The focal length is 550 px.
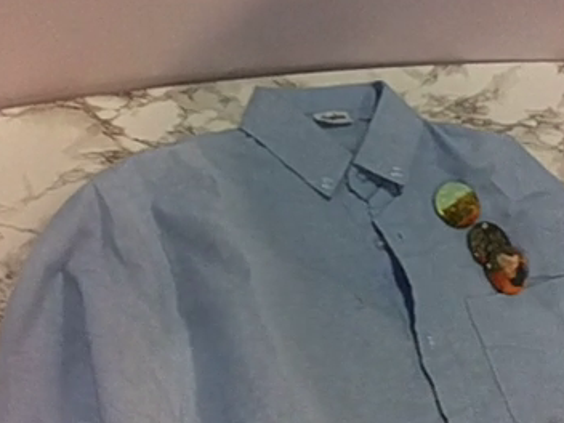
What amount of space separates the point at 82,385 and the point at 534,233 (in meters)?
0.389

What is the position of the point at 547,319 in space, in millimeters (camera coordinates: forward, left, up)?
(430, -228, -97)

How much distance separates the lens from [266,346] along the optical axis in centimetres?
34.5

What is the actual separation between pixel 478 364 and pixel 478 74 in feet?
1.135

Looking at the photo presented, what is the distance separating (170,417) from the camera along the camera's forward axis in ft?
1.053

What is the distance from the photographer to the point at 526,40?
1.929 ft

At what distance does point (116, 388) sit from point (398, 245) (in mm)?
244

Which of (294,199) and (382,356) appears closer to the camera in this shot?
(382,356)

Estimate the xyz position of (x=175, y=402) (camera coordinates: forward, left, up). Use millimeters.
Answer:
(327, 68, -120)

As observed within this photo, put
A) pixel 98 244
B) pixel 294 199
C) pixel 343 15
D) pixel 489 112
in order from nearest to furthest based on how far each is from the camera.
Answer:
pixel 98 244 → pixel 294 199 → pixel 343 15 → pixel 489 112

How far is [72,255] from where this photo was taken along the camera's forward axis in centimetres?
34.8

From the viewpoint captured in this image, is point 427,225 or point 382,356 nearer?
point 382,356

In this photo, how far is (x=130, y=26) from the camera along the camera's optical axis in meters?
0.403

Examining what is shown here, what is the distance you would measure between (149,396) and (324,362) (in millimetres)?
120

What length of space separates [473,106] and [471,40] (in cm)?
7.8

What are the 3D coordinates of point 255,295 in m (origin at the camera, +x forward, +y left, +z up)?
(0.366, 0.018, -0.057)

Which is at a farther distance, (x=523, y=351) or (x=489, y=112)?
(x=489, y=112)

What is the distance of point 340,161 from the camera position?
18.11 inches

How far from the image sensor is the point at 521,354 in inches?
15.97

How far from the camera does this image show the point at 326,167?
1.492ft

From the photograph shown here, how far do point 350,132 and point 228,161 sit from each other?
12.1 centimetres

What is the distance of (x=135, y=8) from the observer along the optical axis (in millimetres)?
390

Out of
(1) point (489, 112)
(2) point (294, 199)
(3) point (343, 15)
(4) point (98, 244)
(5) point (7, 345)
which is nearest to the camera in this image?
(5) point (7, 345)
